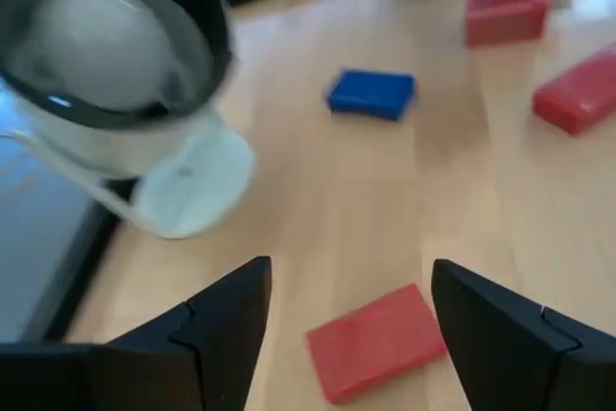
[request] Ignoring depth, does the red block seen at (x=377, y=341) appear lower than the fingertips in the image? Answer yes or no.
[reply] Yes.
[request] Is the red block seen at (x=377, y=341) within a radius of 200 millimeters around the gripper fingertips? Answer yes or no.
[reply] Yes.
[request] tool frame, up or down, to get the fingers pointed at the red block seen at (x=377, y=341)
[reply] Down.
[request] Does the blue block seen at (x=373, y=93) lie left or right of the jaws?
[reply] Right.
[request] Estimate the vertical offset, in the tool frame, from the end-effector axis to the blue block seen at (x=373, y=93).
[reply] 43 millimeters up.
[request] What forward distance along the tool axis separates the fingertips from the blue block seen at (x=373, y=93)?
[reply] 191 millimeters.
